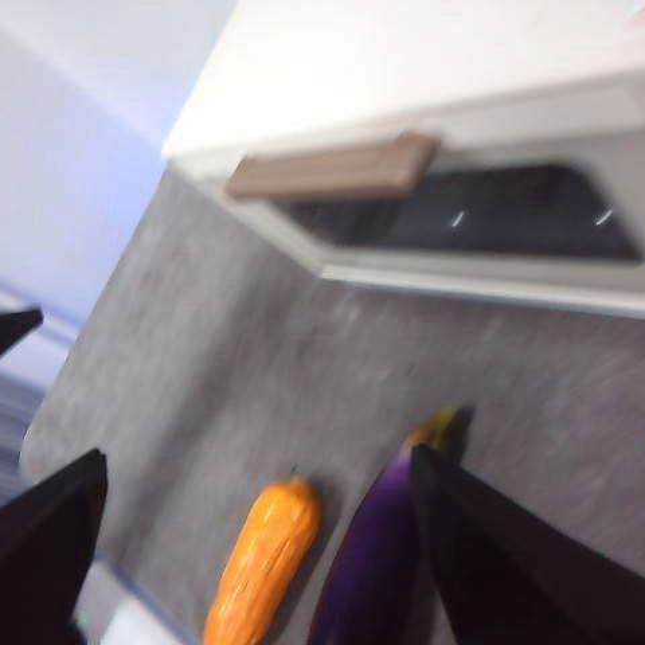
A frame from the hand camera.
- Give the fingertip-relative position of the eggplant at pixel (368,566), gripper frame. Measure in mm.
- 63 mm right, 187 mm down, 171 mm forward
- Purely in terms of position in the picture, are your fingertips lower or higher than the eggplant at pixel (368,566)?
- higher
